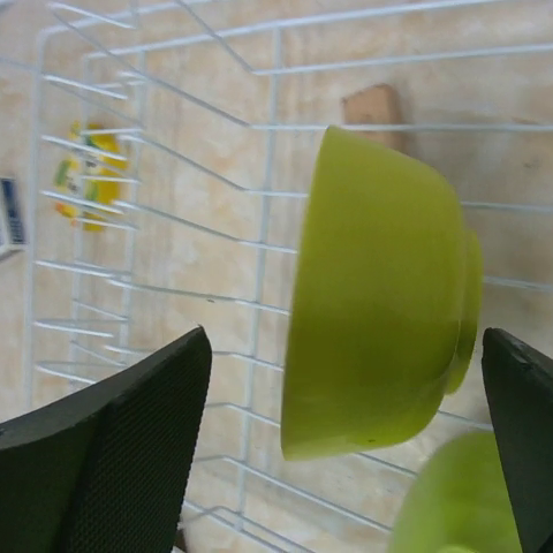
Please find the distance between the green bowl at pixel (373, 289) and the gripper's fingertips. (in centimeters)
3.0cm
